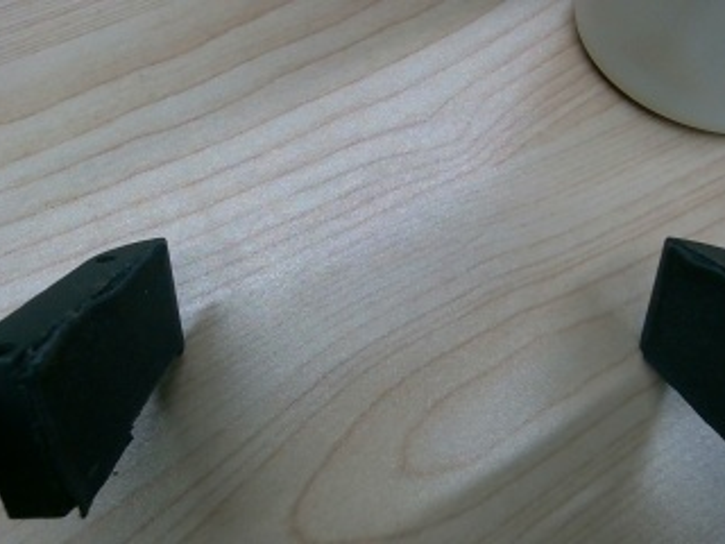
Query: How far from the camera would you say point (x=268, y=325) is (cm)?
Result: 10.1 cm
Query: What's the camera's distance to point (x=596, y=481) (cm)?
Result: 8.9 cm
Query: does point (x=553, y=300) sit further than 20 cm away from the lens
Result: no
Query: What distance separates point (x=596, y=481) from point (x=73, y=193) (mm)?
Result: 125 mm
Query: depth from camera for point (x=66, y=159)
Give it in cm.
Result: 11.8 cm
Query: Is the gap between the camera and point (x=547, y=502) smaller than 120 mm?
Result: yes
